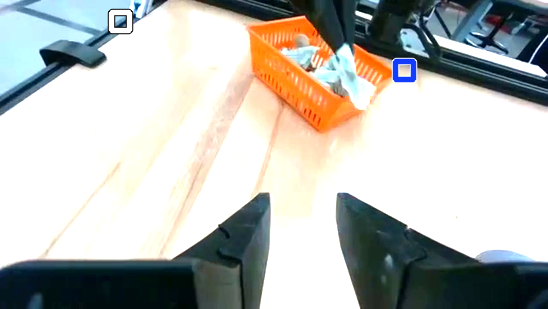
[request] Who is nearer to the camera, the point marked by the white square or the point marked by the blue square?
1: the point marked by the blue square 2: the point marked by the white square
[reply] 2: the point marked by the white square
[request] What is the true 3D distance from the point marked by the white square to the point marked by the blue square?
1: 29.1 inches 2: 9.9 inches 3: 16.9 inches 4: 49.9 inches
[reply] 3: 16.9 inches
